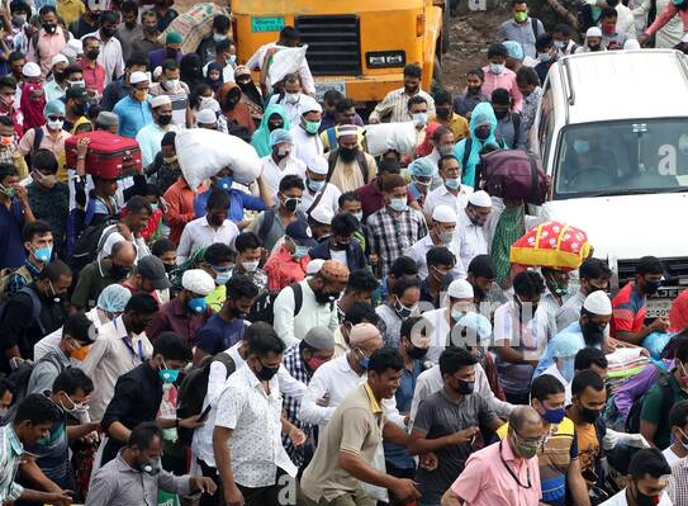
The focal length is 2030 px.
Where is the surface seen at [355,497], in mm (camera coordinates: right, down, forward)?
(52, 1163, 9650)

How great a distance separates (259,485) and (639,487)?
8.13 feet

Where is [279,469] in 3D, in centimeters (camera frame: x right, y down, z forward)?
(-31, 105, 986)

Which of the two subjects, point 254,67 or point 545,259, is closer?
point 545,259

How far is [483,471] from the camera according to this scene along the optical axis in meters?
8.71

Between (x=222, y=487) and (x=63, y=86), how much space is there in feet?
27.5

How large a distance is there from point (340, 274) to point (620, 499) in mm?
3137

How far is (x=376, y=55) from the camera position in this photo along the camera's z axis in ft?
66.1

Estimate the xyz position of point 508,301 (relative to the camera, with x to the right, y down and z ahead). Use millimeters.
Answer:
(911, 265, 11237)

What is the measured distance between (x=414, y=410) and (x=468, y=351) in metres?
0.38

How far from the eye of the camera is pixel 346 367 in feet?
33.0

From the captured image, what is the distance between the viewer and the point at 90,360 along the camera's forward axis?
10.3m

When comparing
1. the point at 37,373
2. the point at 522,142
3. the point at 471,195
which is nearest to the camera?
the point at 37,373

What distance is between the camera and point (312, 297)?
1087 cm

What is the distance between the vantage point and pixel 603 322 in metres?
10.3

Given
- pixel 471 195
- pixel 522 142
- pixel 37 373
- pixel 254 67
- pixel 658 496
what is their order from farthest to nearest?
pixel 254 67
pixel 522 142
pixel 471 195
pixel 37 373
pixel 658 496

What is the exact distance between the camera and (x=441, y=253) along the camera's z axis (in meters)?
11.5

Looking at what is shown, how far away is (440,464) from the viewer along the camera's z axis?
30.6 ft

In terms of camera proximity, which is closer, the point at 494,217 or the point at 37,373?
the point at 37,373

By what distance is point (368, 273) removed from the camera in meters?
10.7

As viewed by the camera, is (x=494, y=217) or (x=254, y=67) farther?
(x=254, y=67)

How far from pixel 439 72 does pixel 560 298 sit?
11.7 m

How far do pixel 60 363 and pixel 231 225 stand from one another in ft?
8.79
